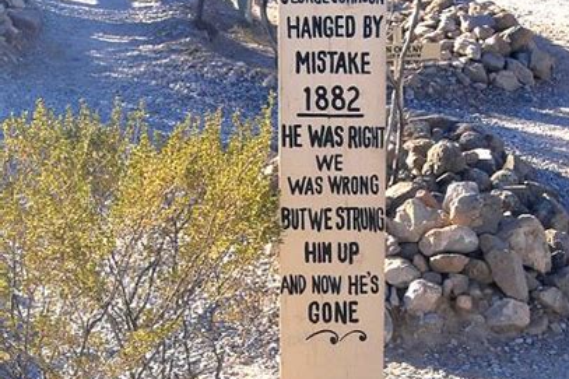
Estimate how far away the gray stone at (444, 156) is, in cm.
893.8
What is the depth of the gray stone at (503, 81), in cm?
1382.0
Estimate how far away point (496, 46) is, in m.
14.211
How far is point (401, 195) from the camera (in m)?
8.531
